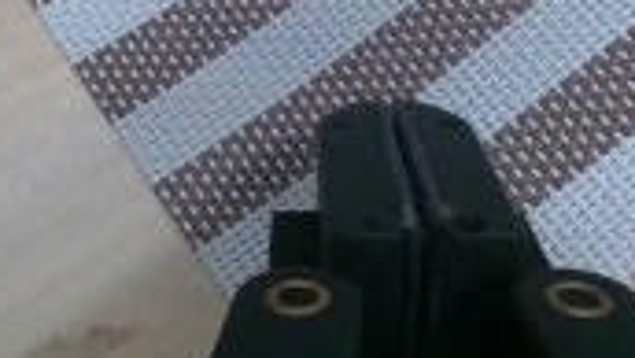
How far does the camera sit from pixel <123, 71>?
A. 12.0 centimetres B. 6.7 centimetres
A.
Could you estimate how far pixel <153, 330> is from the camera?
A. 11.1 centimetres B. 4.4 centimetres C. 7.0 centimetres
A.
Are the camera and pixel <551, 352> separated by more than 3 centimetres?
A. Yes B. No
A.
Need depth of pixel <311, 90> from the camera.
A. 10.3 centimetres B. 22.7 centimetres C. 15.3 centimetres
A.
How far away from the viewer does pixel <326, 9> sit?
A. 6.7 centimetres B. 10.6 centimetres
B.
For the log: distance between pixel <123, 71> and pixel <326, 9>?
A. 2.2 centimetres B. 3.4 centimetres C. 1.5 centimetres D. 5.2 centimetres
B.
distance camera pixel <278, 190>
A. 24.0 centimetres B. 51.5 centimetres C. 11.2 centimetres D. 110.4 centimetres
C.
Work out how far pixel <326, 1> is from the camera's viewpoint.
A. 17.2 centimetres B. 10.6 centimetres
B.
